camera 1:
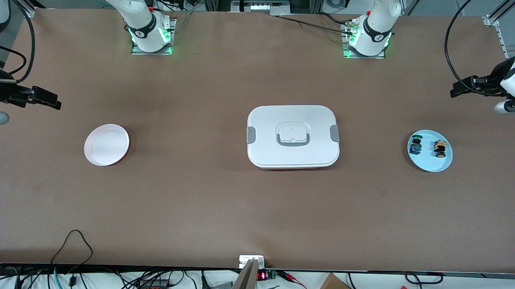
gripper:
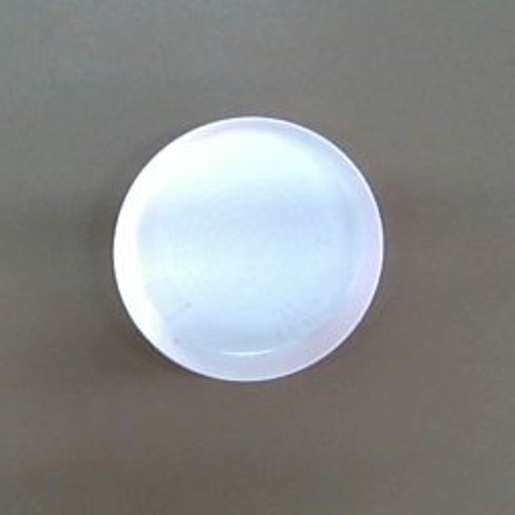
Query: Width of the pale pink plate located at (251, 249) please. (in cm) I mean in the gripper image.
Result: 18.7 centimeters
